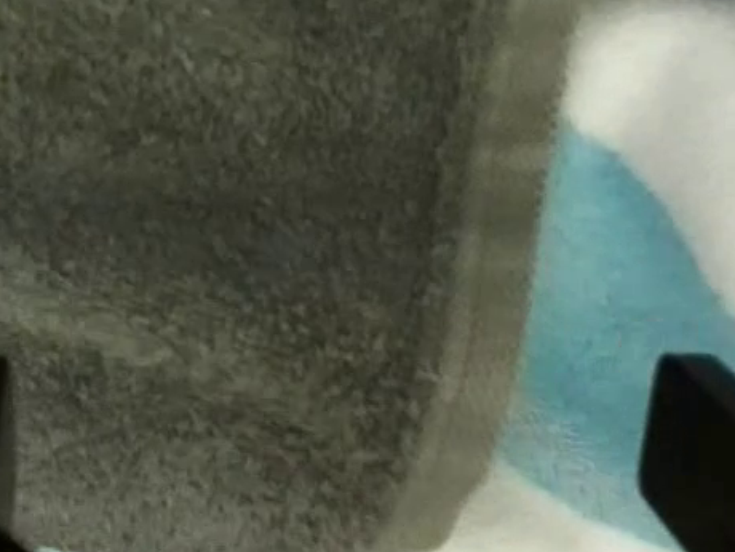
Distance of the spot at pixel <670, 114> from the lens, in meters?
0.259 m
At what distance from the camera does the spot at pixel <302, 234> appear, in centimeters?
23.5 cm
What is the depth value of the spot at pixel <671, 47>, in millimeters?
256 mm
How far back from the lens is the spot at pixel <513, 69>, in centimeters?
24.3 cm
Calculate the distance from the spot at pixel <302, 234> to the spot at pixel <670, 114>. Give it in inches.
3.2 in
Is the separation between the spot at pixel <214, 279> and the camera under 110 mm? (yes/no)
No
